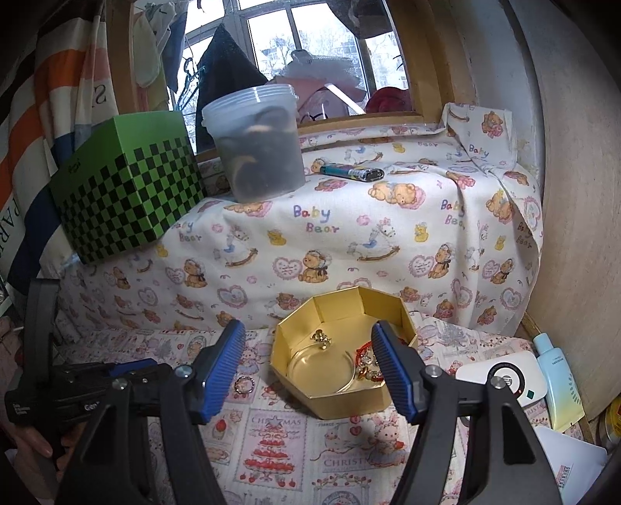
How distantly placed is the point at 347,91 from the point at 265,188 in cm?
27.0

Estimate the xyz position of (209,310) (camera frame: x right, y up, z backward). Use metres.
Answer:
(-0.122, -0.060, -0.269)

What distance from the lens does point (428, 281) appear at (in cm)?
22.1

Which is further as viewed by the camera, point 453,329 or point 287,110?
point 453,329

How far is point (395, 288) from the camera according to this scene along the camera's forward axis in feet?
0.776

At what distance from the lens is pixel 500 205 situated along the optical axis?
0.168 metres

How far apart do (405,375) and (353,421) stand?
0.113 metres

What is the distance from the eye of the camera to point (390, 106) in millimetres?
365

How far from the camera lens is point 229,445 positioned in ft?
0.484

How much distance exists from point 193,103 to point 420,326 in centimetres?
85.4

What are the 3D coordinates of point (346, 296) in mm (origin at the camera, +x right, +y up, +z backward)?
(39, -36, -242)

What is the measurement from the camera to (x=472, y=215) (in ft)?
0.563

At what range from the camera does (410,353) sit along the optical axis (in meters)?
0.084

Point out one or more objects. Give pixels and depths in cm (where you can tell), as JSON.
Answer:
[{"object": "plastic tub", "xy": [260, 144], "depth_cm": 18.8}, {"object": "green checkered box", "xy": [124, 194], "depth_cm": 16.9}, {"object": "blue tube", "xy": [559, 373]}, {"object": "lighter", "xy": [351, 171], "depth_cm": 20.9}, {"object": "gold octagonal box", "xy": [295, 373], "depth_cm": 20.7}]

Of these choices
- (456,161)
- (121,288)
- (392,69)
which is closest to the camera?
(456,161)

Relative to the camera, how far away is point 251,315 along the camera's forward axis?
26.5 cm

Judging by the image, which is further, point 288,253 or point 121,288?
point 121,288
